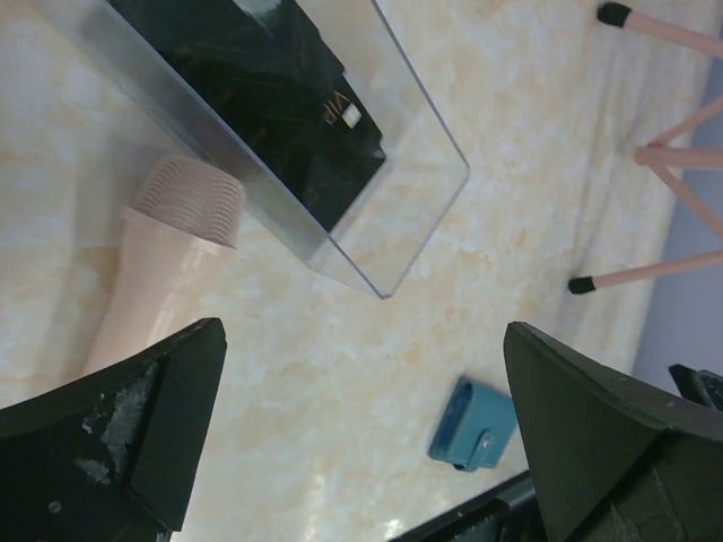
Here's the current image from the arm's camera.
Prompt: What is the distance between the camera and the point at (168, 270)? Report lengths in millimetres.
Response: 200

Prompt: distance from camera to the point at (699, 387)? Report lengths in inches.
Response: 16.6

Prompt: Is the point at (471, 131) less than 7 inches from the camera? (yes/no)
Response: No.

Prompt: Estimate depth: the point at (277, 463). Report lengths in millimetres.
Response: 321

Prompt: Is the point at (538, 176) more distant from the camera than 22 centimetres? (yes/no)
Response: Yes.

